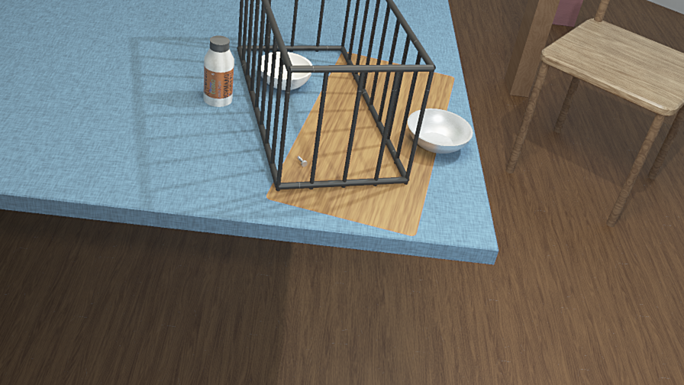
camera range to pixel (432, 147): 1.15 meters
distance camera to the bowl at (440, 131): 1.23 meters
depth to the bottle at (218, 72): 1.17 meters
depth reading for pixel (295, 56): 1.30 meters
estimated 3D distance, pixel (252, 101) to the bottle at (218, 72): 0.08 meters
